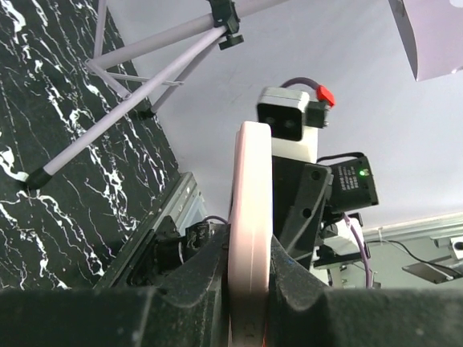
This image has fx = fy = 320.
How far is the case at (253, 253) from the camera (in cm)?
9.4
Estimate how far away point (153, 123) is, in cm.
70.7
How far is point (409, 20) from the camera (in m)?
0.260
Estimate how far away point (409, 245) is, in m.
0.843
